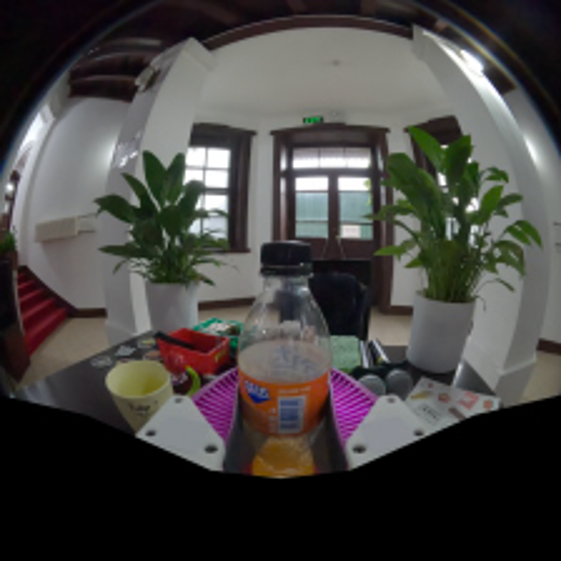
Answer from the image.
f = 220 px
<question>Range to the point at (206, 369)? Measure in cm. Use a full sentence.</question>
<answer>Measured from the camera, the point at (206, 369) is 37.7 cm away.</answer>
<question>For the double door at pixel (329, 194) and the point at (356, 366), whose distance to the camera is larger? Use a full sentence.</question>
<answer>From the camera's viewpoint, the farther of the double door at pixel (329, 194) and the point at (356, 366) is the double door at pixel (329, 194).</answer>
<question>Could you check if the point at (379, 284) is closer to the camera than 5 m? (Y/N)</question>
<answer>Y</answer>
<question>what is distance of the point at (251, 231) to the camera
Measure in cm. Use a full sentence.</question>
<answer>The range from the camera to the point at (251, 231) is 352.0 cm.</answer>
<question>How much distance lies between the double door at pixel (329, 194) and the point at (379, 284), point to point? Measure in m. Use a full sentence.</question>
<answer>Measured point to point, the double door at pixel (329, 194) and the point at (379, 284) are 1.727 m apart.</answer>
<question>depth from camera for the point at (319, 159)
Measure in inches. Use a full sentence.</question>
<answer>The camera sees the point at (319, 159) at a depth of 133.9 in.</answer>
